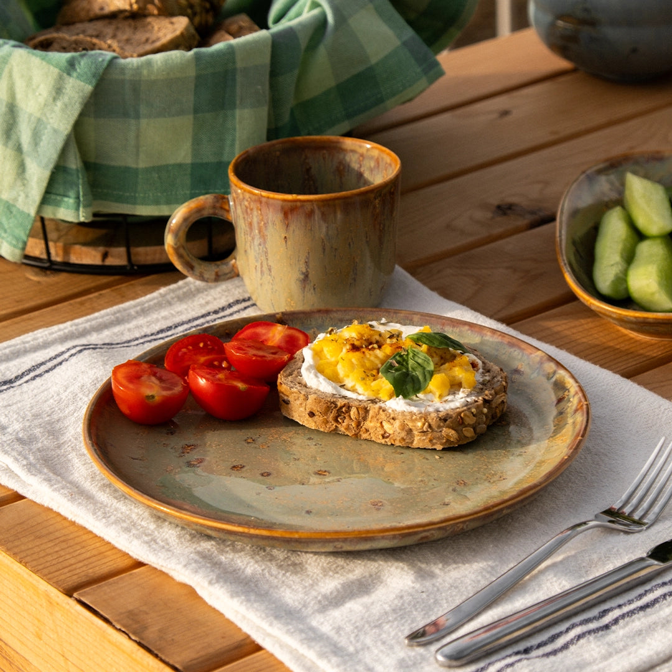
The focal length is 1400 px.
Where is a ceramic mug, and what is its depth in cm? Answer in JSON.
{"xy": [302, 223], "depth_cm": 74.8}
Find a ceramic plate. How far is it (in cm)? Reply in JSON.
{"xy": [345, 470], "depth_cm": 64.3}
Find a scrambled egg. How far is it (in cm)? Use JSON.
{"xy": [374, 350], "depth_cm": 66.7}
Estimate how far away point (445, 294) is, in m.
0.82
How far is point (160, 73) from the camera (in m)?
0.79
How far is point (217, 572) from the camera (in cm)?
59.3
